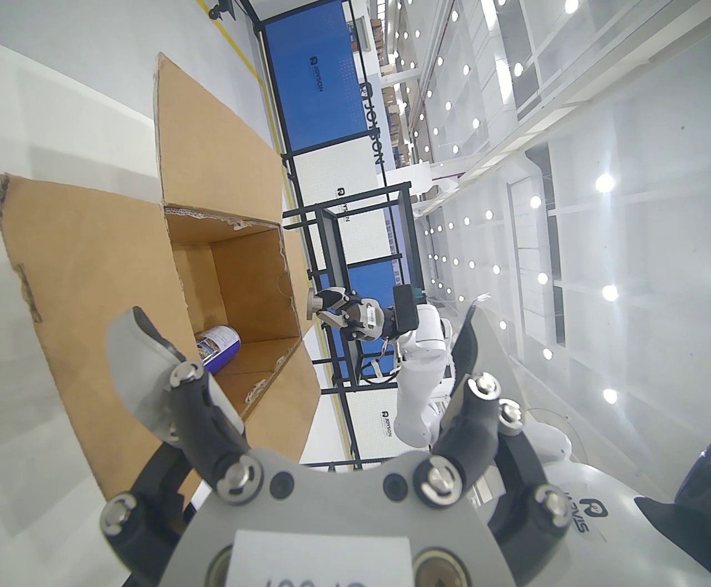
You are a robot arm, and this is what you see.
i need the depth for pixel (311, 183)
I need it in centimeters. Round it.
313 centimeters.
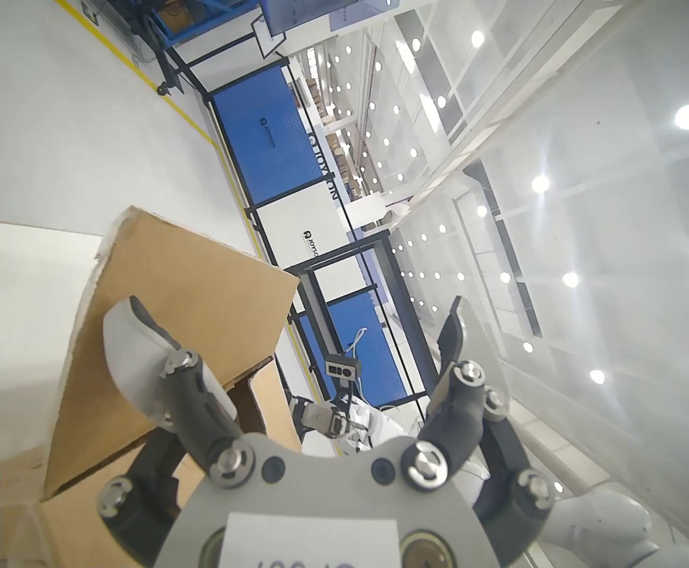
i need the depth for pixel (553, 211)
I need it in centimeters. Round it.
356 centimeters.
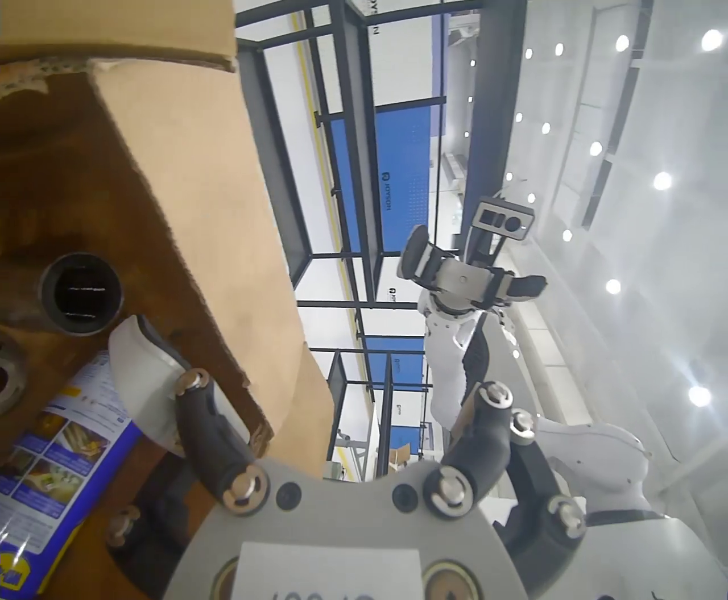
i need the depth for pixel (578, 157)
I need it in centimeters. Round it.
383 centimeters.
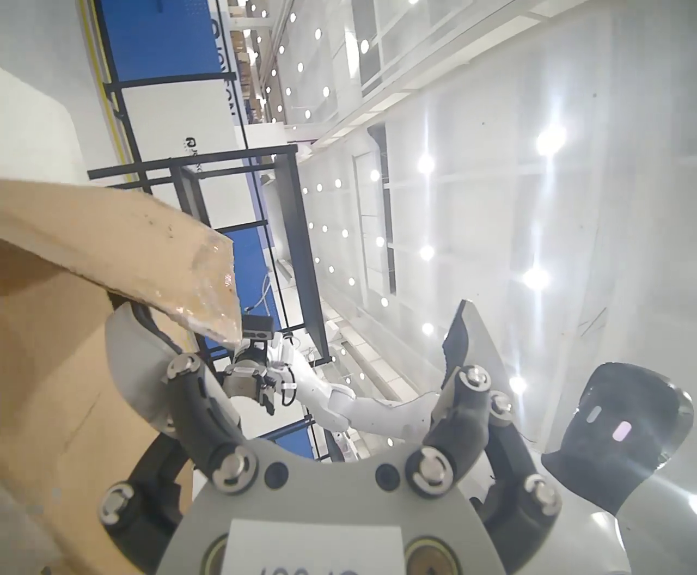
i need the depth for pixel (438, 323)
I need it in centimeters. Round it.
498 centimeters.
